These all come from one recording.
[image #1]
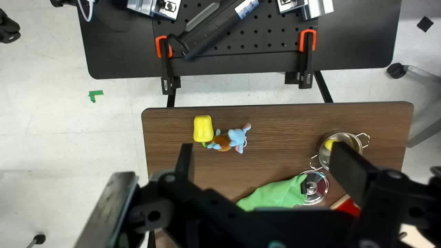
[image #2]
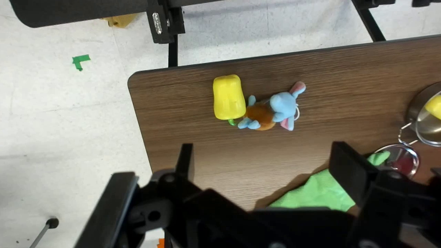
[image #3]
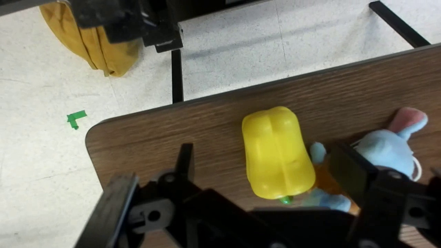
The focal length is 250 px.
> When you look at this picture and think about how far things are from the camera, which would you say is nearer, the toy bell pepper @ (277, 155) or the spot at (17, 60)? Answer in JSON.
{"value": "toy bell pepper @ (277, 155)"}
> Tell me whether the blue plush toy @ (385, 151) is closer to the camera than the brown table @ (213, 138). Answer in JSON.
{"value": true}
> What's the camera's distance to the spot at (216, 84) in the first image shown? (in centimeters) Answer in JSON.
{"value_cm": 120.2}
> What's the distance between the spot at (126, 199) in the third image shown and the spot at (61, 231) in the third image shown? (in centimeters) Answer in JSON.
{"value_cm": 119.3}
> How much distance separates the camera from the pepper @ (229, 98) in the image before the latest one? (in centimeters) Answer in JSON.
{"value_cm": 29.4}
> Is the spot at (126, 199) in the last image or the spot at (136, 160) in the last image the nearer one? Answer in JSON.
{"value": "spot at (126, 199) in the last image"}
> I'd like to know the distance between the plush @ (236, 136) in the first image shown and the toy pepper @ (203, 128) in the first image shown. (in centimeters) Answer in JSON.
{"value_cm": 7.9}
